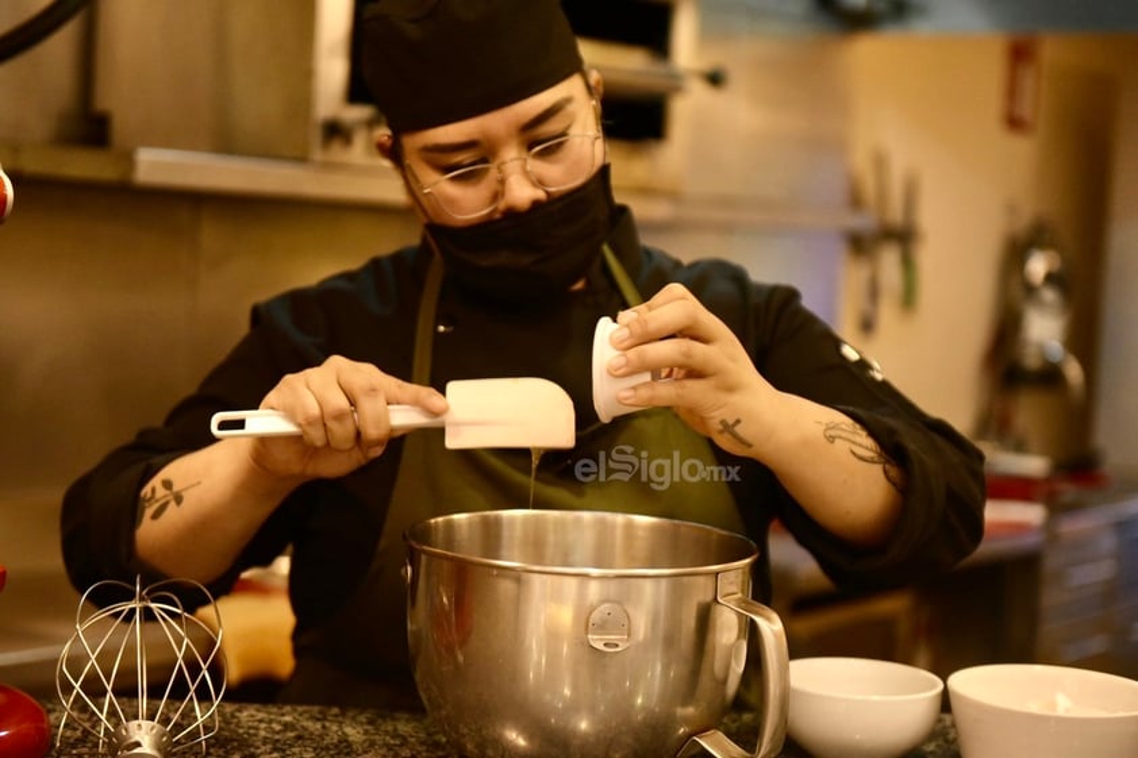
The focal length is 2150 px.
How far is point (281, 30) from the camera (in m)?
2.215
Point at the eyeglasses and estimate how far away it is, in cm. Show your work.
Pixel: (491, 177)
Edges: (423, 193), (596, 150)
Span in pixels = √((596 - 423)² + (193 - 150)²) = 178 px
True span ≈ 13.7 cm
Depth = focal length · true span / span in pixels = 2150 · 13.7 / 178 = 165.5 cm
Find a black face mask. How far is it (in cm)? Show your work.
Pixel: (530, 246)
Edges: (450, 276), (612, 216)
Span in pixels = √((612 - 450)² + (276 - 216)²) = 173 px
True span ≈ 13.3 cm
Depth = focal length · true span / span in pixels = 2150 · 13.3 / 173 = 165.3 cm
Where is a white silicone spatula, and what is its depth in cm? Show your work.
Pixel: (461, 420)
Edges: (210, 423), (572, 412)
Span in pixels = √((572 - 210)² + (423 - 412)²) = 362 px
True span ≈ 24.4 cm
Depth = focal length · true span / span in pixels = 2150 · 24.4 / 362 = 144.9 cm
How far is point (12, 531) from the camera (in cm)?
216.7
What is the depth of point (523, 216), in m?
1.629
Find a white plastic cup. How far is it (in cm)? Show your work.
Pixel: (607, 379)
Edges: (602, 316), (615, 416)
Span in pixels = √((615 - 602)² + (416 - 316)²) = 101 px
True span ≈ 6.7 cm
Depth = focal length · true span / span in pixels = 2150 · 6.7 / 101 = 142.6 cm
